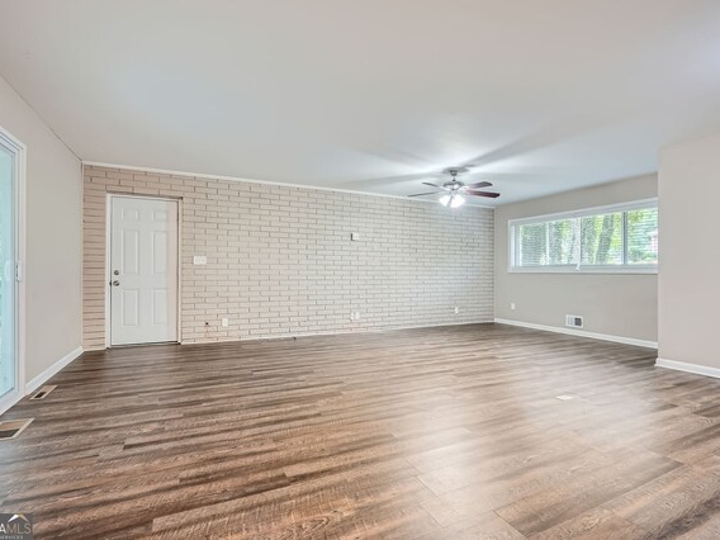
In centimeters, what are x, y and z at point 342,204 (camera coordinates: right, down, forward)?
(-30, -115, 646)

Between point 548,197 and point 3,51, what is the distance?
24.1ft

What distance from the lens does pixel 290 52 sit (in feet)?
7.84

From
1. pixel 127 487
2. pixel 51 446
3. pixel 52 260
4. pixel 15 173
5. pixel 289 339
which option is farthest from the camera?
pixel 289 339

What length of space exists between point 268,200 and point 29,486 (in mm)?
4624

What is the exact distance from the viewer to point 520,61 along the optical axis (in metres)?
2.47

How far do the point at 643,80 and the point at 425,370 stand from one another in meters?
3.15

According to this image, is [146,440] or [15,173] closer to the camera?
[146,440]

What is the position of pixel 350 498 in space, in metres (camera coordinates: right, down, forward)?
(-0.05, 1.09, 1.75)

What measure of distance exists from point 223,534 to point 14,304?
2785 millimetres

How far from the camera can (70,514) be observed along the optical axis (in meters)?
1.61

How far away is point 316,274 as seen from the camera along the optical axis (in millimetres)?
6239

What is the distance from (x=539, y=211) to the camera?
7013mm

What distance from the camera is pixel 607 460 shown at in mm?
2129

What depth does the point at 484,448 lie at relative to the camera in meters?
2.27

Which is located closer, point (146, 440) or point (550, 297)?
point (146, 440)

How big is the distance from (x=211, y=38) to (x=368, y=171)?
3.16 m

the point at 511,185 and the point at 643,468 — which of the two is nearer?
the point at 643,468

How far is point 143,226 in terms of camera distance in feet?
17.3

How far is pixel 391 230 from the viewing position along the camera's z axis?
22.6 feet

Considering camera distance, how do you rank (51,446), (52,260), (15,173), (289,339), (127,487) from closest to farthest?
(127,487), (51,446), (15,173), (52,260), (289,339)

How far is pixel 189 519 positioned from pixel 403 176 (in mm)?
4827

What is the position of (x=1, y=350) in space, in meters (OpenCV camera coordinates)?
(-2.88, 0.65, 2.93)
